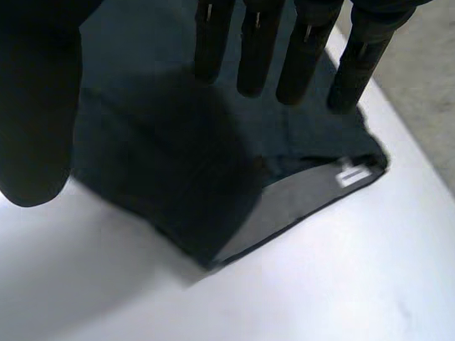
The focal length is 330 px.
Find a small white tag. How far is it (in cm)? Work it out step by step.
Position in the image: (352, 175)
Endpoints: (345, 159), (356, 181)
Size in the image = sqrt((356 - 345)^2 + (181 - 159)^2) = 25 px
Physical size ≈ 3.0 cm
Distance = focal length * physical size / size in the image = 330 * 3.0 / 25 = 39.6 cm
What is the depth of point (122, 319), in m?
0.183
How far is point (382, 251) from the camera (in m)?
0.364
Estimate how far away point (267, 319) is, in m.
0.234
